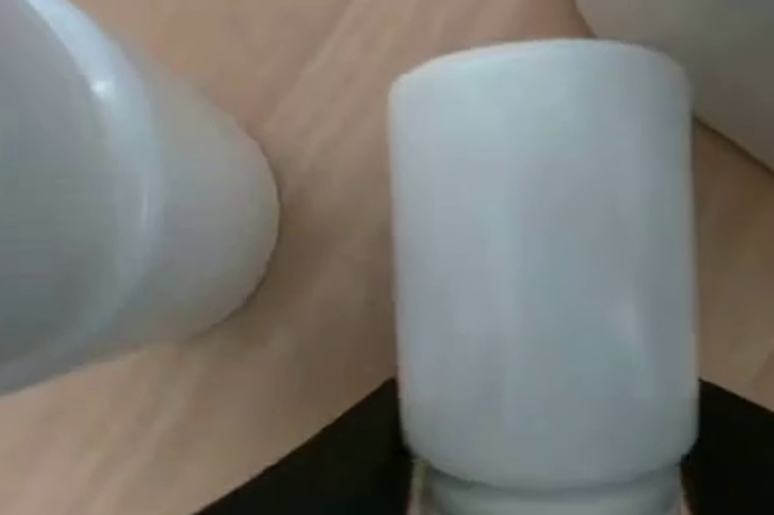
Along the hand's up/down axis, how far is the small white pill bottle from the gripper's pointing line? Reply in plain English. 25mm up in the wrist view.
